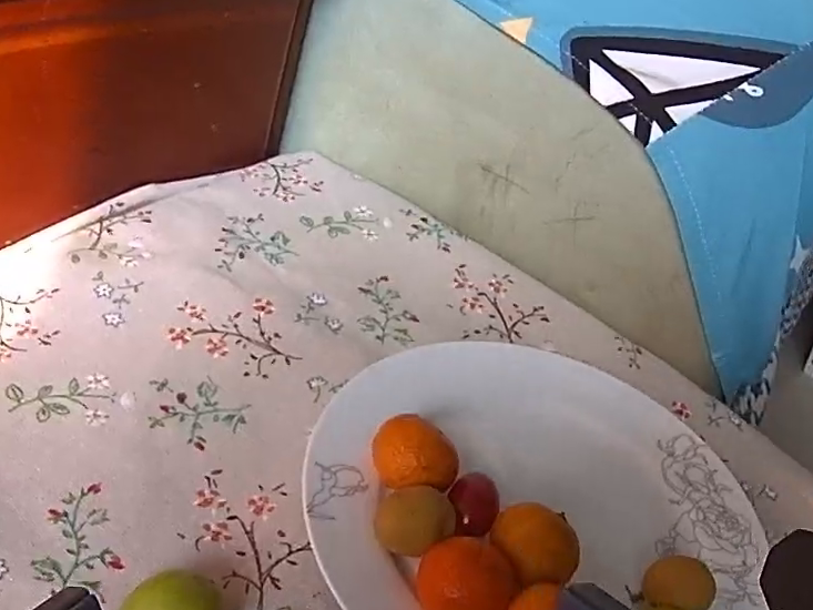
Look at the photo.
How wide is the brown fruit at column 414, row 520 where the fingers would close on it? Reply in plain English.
About 0.028 meters.
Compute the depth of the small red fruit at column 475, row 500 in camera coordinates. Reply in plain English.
The camera is 0.301 meters from the small red fruit at column 475, row 500.
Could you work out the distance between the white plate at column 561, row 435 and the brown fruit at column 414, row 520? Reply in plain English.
Around 0.113 meters, point to point.
